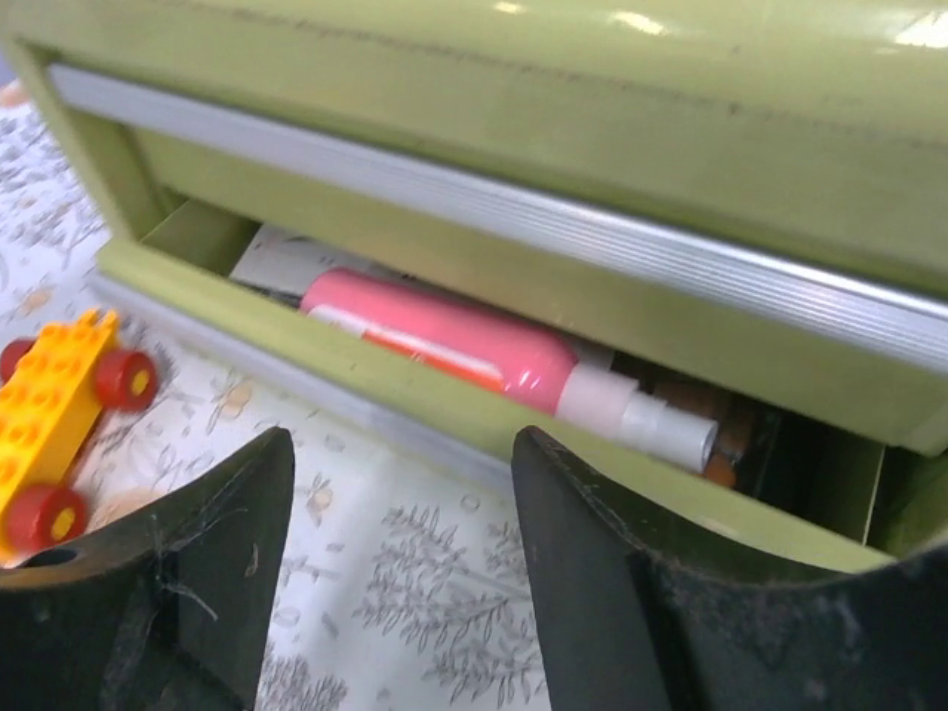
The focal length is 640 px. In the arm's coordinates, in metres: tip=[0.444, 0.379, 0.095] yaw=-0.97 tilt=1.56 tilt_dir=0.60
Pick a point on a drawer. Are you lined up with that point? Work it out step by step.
Drawer: at (363, 388)
Where the gripper would land if lowered vertically: (434, 579)
Offset right in the picture ≈ -0.013 m
Offset up in the picture ≈ 0.027 m
Picture right, in the arm's axes = (cos(yaw), sin(yaw)) = (cos(-0.97), sin(-0.97)) = (0.565, -0.825)
Picture up, in the arm's axes = (-sin(yaw), cos(yaw)) = (0.825, 0.565)
Move = offset right · picture right + offset up · picture up = -0.013 · (0.565, -0.825) + 0.027 · (0.825, 0.565) = (0.015, 0.026) m
New position = tip + move = (0.444, 0.379) + (0.015, 0.026) = (0.459, 0.405) m
Distance to move = √(0.015² + 0.026²) = 0.030 m
Lined up (within 0.02 m)? 0.030 ≥ 0.02, so no
